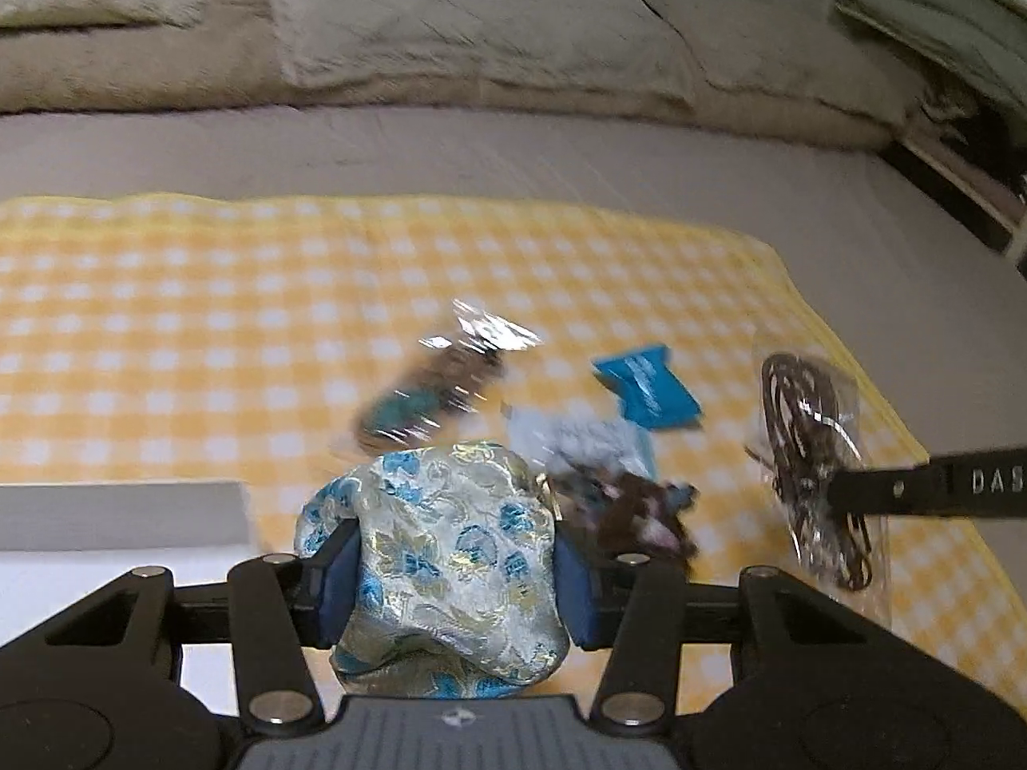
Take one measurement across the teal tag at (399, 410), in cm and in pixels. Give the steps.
True size ≈ 4.6 cm
Endpoints: (368, 414), (440, 405)
Size in pixels = √((440 − 368)² + (414 − 405)²) = 73 px
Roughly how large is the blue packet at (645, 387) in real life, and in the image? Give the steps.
True size ≈ 6.4 cm
Endpoints: (626, 352), (669, 430)
Size in pixels = √((669 − 626)² + (430 − 352)²) = 89 px
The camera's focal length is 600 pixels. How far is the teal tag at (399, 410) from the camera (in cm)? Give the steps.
Depth = focal length × true size ÷ size in pixels = 600 × 4.6 ÷ 73 = 37.8 cm
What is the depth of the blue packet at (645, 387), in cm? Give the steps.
Depth = focal length × true size ÷ size in pixels = 600 × 6.4 ÷ 89 = 43.1 cm
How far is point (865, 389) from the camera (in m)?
0.500
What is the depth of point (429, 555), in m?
0.132
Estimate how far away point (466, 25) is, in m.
0.747
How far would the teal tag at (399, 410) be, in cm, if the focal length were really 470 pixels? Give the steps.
Depth = focal length × true size ÷ size in pixels = 470 × 4.6 ÷ 73 = 29.6 cm
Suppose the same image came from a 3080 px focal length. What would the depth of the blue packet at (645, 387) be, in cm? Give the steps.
Depth = focal length × true size ÷ size in pixels = 3080 × 6.4 ÷ 89 = 221.5 cm
